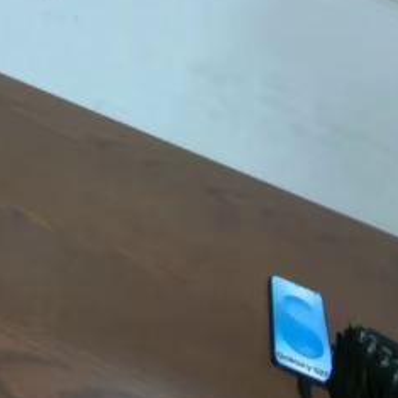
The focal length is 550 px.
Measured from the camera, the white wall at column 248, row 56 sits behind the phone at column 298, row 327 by 17.7 centimetres.
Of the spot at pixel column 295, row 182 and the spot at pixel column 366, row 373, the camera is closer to the spot at pixel column 366, row 373.
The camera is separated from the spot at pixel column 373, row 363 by 9.6 centimetres.
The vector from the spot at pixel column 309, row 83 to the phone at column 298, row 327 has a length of 39.8 centimetres.
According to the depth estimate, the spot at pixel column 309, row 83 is 92.0 centimetres from the camera.
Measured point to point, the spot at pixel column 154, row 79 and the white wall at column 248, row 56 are 15.3 centimetres apart.
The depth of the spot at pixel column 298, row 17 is 86.5 centimetres.
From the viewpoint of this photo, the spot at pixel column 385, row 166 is 99.4 centimetres away.
